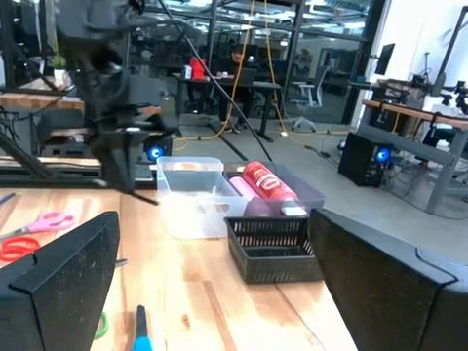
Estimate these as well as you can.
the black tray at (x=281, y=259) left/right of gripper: Right.
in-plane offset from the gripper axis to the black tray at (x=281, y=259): Right by 10.8 cm, down by 20.0 cm.
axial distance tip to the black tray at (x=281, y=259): 26.2 cm.
